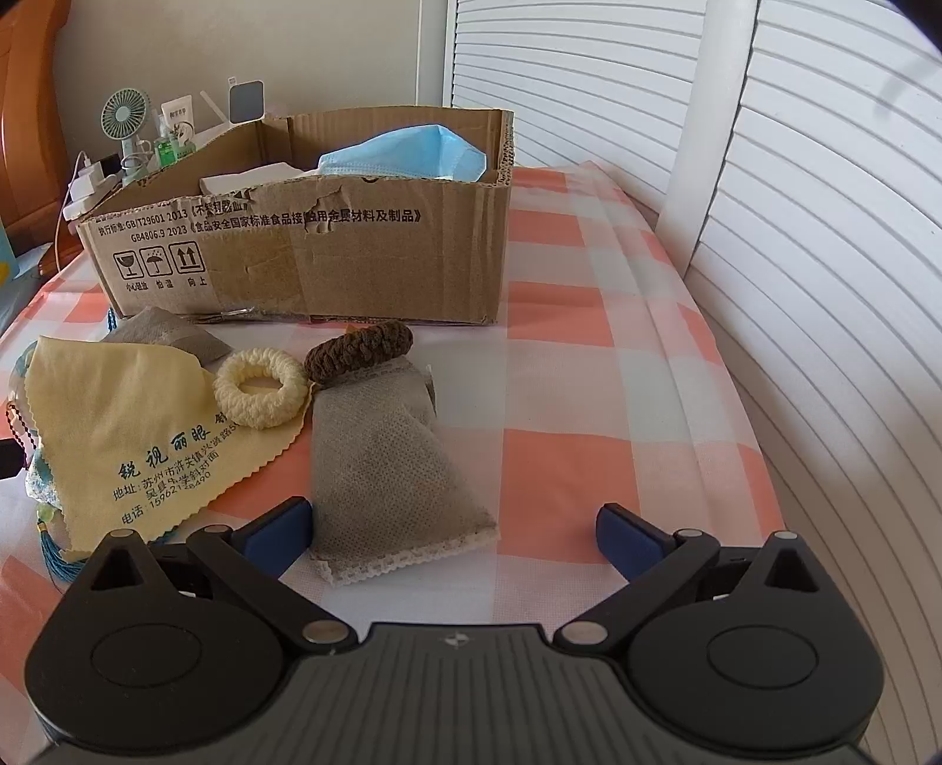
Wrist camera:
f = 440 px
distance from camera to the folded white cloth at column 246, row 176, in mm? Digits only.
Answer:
315
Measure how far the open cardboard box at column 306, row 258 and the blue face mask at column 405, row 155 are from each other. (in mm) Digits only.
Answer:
149
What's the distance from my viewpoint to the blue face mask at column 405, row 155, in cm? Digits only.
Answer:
28.4
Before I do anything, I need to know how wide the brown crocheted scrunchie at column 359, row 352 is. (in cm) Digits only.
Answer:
1.8
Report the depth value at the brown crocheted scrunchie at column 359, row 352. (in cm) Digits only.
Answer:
17.0
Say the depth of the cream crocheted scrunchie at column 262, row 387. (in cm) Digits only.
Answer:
18.2
